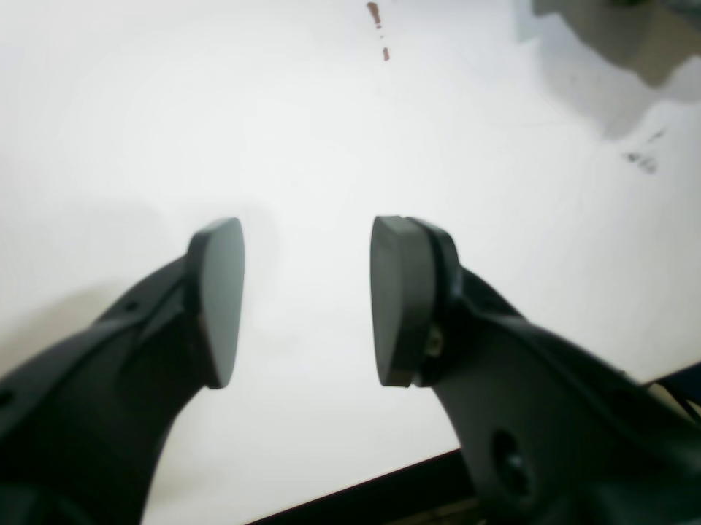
Operator: Checking: how far is the spot at pixel 114,265 from the spot at pixel 391,441? (Unit: millimeters) Tell me briefly.
Robot: Roughly 156 millimetres.
Operator: Which of the two, the spot at pixel 409,315 or the spot at pixel 35,148, is further from the camera? Tell me briefly.
Robot: The spot at pixel 35,148, by depth.
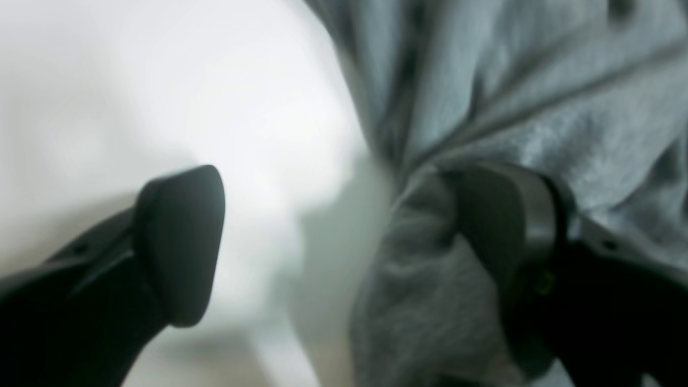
Operator: Checking: how far is the spot at pixel 348,93 from the spot at pixel 441,54? (Unit: millimeters) Tell me briefly.
Robot: Roughly 38 millimetres.
Operator: Which of the two, the spot at pixel 441,54 or the spot at pixel 348,93, is further from the camera? Tell me briefly.
Robot: The spot at pixel 348,93, by depth.
